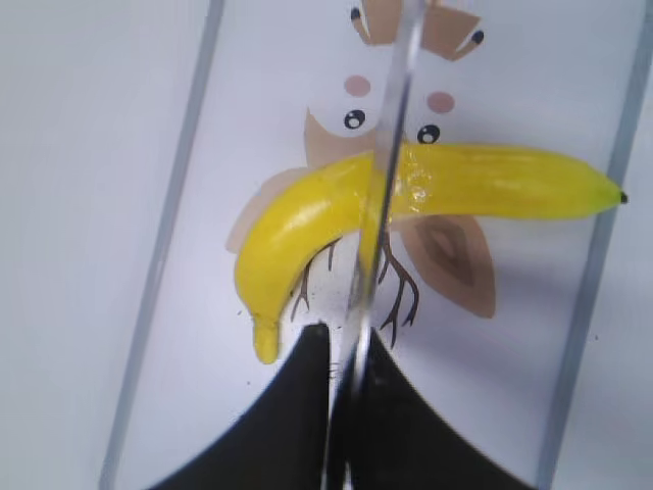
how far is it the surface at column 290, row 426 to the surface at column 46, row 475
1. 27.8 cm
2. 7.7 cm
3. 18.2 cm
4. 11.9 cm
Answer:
1.
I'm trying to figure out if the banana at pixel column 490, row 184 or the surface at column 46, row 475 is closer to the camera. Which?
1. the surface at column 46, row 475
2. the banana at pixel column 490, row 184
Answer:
2.
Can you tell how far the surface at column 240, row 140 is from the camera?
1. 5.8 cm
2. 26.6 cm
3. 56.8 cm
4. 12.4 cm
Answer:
2.
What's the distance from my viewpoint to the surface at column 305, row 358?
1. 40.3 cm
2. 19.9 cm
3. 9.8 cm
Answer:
3.
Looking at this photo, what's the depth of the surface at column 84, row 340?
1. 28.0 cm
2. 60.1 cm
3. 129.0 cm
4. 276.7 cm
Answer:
1.
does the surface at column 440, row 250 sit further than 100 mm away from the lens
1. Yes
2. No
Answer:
1.
